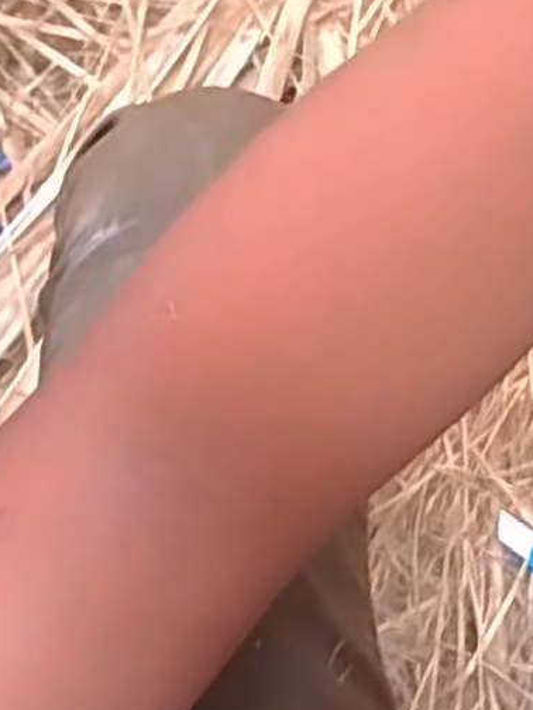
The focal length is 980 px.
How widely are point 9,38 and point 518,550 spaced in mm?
632

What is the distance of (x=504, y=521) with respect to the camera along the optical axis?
70.7cm

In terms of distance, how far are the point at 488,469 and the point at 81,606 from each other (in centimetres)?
55.7

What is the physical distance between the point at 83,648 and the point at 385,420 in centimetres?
7.8

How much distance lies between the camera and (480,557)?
70.7 centimetres

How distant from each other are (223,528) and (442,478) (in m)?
0.519

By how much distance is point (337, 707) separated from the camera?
41.3cm

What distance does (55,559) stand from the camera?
206mm

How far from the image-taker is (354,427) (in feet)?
0.712

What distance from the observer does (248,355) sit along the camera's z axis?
0.208 meters

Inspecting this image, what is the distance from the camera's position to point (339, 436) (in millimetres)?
217

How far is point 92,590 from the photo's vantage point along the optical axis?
0.208m

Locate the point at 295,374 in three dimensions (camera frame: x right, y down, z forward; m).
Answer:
(0.006, 0.004, 0.210)

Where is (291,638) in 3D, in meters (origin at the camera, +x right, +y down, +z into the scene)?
(0.010, 0.109, 0.389)

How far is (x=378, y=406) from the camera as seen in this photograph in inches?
8.51

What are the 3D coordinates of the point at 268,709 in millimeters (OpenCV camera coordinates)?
(1, 135, 391)
